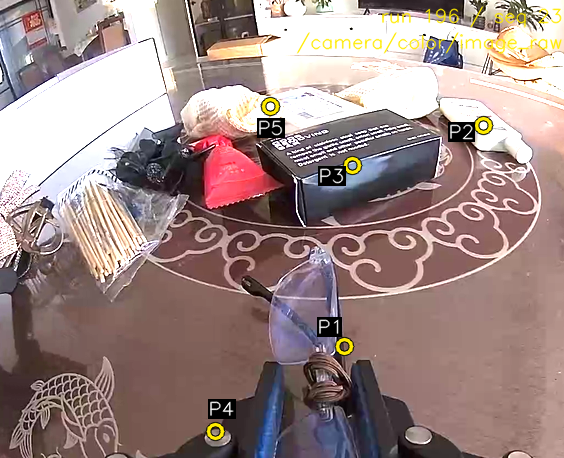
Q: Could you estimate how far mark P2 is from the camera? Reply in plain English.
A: Mark P2 sits about 0.242 metres away.
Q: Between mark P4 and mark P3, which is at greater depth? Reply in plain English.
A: Looks like mark P3.
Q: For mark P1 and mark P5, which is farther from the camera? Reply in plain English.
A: Looks like mark P5.
